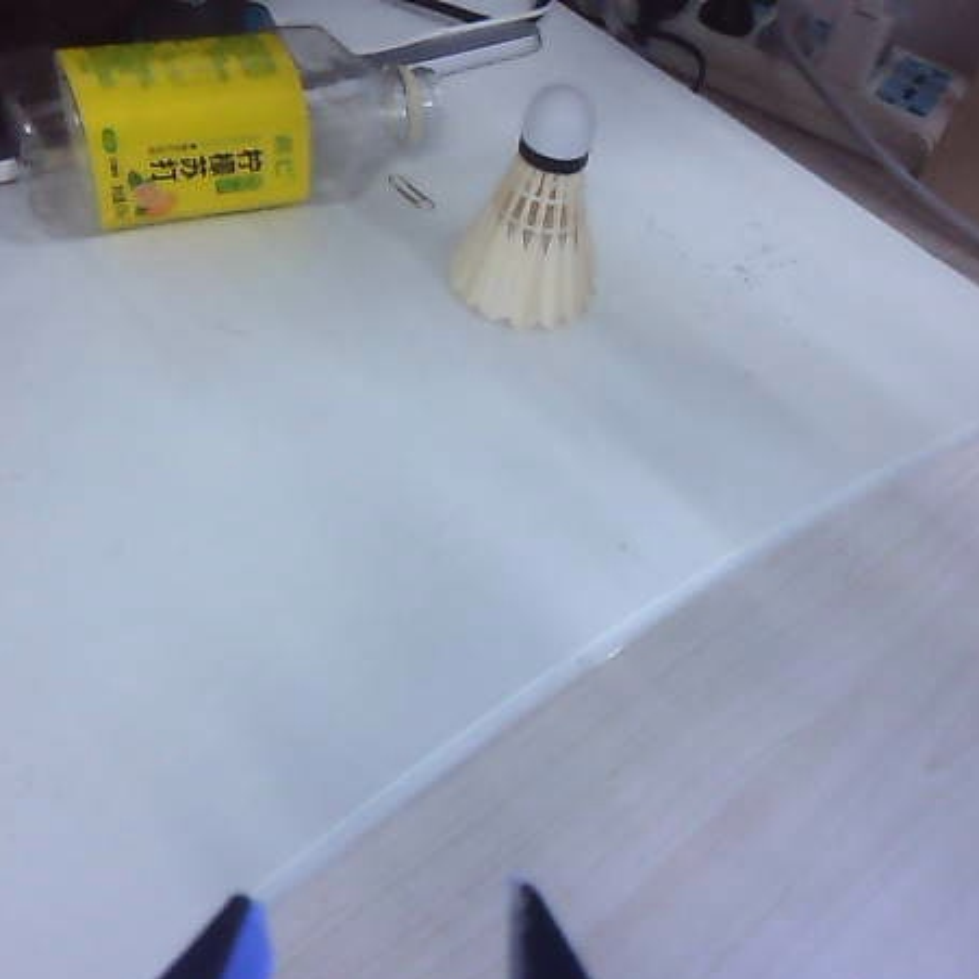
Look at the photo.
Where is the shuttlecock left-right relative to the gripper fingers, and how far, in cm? Close to 2.0 cm to the right.
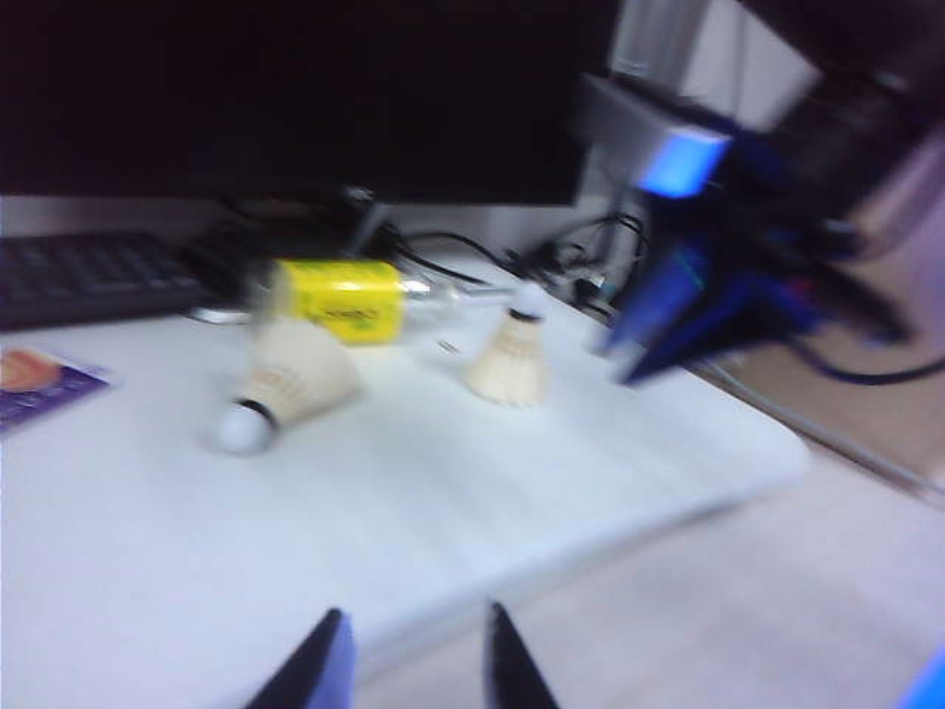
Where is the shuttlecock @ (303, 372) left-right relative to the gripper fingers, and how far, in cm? Close to 9.9 cm to the left.
